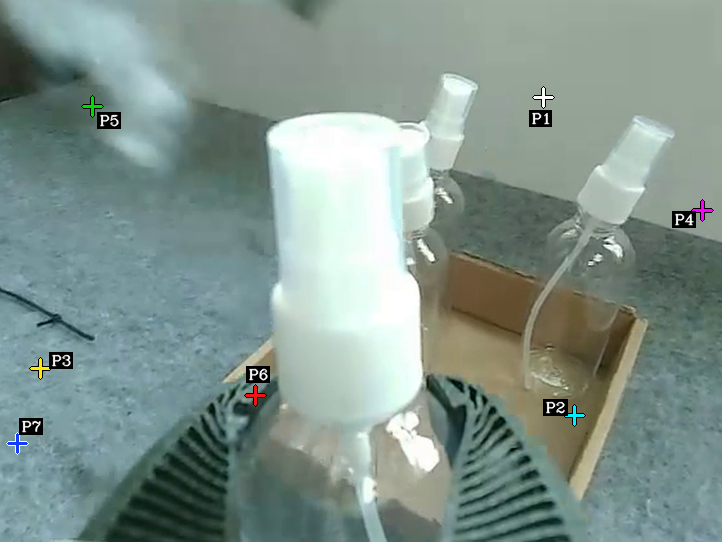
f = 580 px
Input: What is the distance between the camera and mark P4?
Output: 16.6 inches.
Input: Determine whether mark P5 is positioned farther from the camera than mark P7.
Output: Yep.
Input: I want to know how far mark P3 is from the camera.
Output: 12.7 inches.
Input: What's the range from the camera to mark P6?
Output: 4.3 inches.
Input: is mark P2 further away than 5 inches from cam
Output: Yep.
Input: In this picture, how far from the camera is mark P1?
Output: 17.4 inches.
